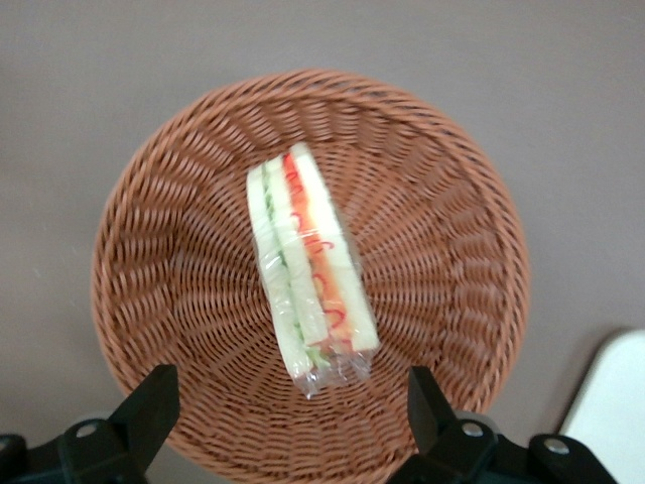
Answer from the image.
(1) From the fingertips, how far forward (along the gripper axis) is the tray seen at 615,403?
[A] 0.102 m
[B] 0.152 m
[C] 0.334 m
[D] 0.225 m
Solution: [B] 0.152 m
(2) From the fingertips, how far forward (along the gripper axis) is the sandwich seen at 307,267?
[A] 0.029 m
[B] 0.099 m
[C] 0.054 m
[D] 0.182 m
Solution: [C] 0.054 m
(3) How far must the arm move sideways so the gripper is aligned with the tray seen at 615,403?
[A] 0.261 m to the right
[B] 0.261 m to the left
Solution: [A] 0.261 m to the right
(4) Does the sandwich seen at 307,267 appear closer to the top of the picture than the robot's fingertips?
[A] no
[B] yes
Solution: [B] yes
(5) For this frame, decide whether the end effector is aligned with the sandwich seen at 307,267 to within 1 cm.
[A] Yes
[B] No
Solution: [B] No
